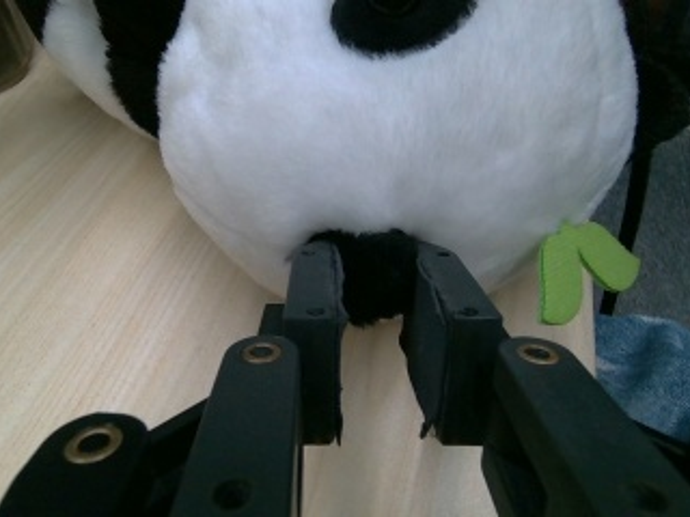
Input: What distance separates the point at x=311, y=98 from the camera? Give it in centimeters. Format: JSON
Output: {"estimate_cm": 10.0}
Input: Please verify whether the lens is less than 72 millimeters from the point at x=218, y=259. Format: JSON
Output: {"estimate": false}
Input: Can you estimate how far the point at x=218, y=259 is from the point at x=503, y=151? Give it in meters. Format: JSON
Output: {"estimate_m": 0.110}
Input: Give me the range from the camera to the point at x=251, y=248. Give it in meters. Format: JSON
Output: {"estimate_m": 0.125}
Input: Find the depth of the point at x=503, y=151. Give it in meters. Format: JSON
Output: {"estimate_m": 0.109}
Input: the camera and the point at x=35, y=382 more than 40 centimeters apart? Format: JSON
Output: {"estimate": false}
